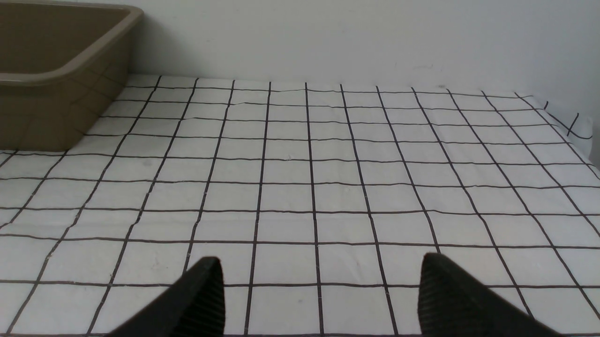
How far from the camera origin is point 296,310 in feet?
0.931

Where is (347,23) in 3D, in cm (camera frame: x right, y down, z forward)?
(4.7, -18.9, 52.4)

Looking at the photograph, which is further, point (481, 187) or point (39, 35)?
point (39, 35)

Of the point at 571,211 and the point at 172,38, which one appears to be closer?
the point at 571,211

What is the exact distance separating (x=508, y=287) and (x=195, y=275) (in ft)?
0.898

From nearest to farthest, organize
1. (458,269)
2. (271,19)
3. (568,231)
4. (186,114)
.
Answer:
(458,269) → (568,231) → (186,114) → (271,19)

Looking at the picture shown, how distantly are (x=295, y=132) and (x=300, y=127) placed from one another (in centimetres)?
1.2

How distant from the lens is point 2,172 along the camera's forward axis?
0.387m

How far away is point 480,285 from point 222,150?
363 millimetres

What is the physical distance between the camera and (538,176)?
1.377 feet

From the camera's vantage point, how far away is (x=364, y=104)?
52.9 cm

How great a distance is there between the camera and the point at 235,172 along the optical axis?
1.326ft

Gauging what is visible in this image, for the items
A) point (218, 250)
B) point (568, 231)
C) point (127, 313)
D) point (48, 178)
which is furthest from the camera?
point (48, 178)

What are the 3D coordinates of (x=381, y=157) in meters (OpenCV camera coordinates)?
(0.074, -0.019, 0.437)

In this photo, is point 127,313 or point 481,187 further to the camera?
point 481,187

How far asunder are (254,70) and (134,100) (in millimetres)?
154

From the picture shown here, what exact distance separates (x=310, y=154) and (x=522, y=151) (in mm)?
227

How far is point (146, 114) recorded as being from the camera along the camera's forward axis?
48.4 centimetres

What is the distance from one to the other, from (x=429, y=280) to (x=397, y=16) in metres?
0.471

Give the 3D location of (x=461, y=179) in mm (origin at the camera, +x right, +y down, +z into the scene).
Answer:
(147, 4, 411)

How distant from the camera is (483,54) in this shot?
545 mm

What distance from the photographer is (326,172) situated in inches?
16.20

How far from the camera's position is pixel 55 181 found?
38.0cm
